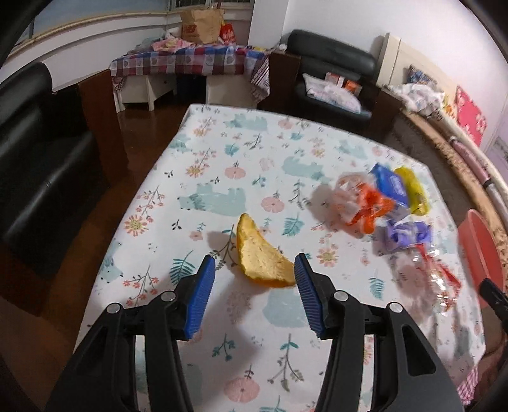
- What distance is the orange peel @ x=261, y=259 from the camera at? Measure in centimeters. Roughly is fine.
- 14 cm or so.
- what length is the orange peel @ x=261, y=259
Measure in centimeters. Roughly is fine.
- I'd guess 5 cm.
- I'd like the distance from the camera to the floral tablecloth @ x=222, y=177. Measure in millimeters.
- Maybe 208 mm.
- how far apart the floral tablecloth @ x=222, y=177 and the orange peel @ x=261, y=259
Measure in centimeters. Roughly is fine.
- Around 11 cm, point to point.
